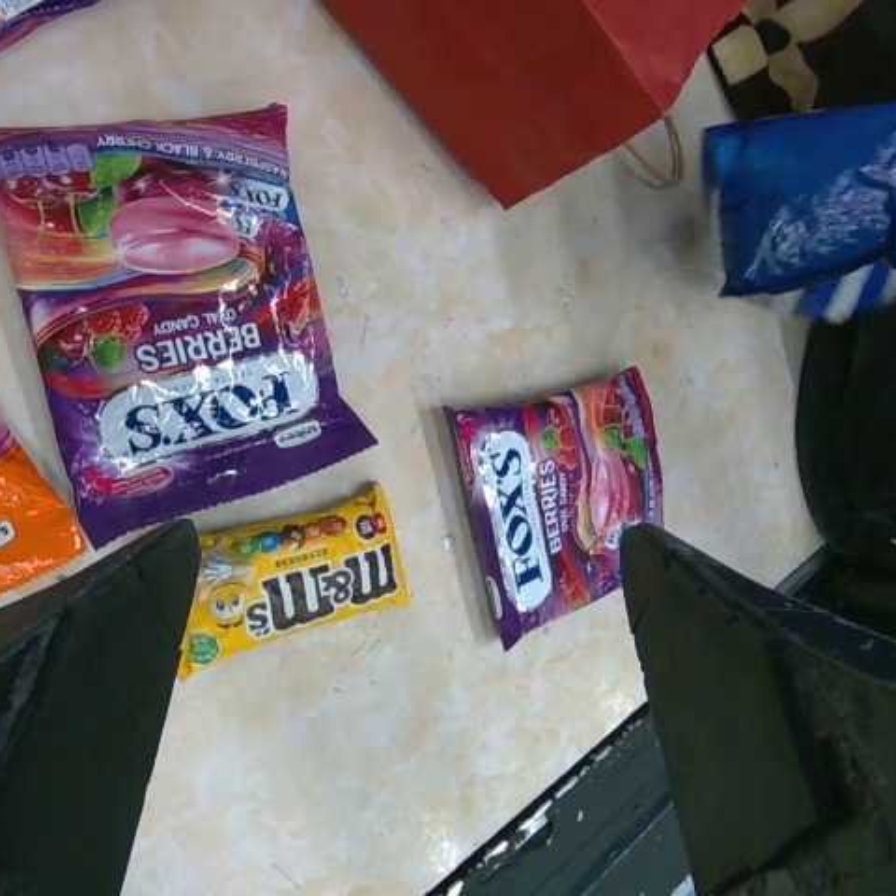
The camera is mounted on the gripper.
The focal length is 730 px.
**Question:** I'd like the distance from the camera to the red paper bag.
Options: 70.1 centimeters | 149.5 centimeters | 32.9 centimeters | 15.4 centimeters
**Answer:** 32.9 centimeters

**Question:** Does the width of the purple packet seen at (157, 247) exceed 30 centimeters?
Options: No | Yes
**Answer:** No

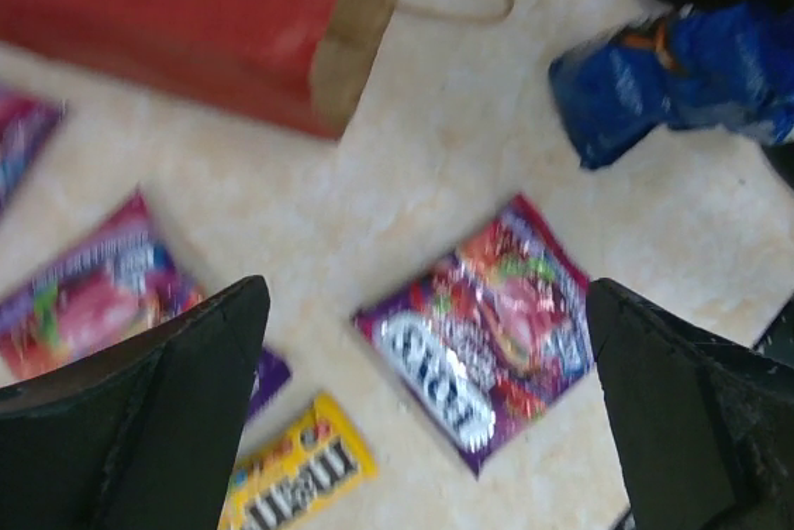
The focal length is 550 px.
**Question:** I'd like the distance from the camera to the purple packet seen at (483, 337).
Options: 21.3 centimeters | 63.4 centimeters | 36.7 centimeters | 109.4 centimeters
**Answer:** 36.7 centimeters

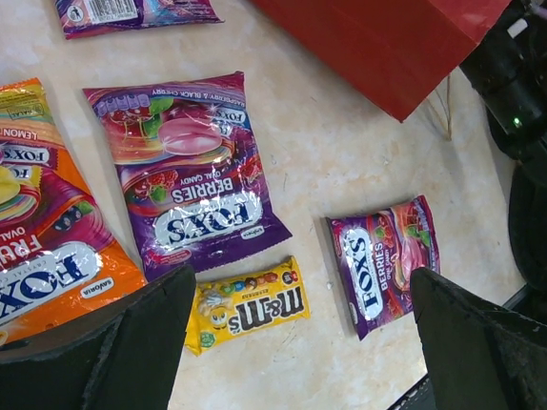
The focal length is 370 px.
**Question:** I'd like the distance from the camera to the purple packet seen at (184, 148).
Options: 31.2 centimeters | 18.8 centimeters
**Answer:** 31.2 centimeters

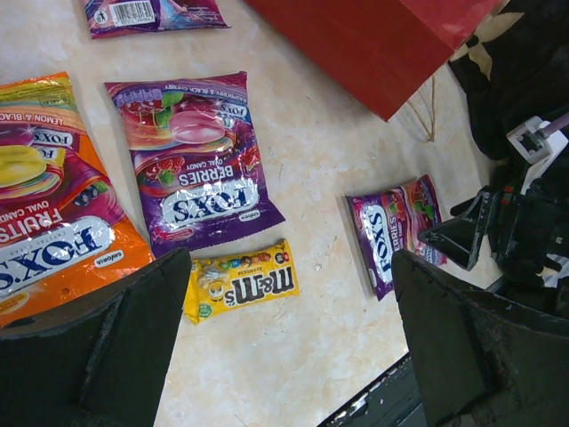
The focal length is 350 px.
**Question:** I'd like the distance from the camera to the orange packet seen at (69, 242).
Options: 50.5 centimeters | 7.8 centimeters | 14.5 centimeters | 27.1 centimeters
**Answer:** 27.1 centimeters

